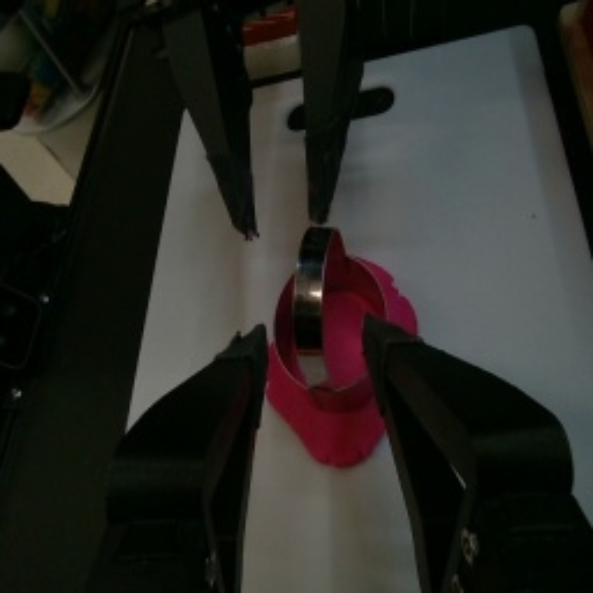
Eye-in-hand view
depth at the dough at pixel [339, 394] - 0.172 m
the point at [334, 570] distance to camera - 0.168 m
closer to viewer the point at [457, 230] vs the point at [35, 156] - the point at [457, 230]
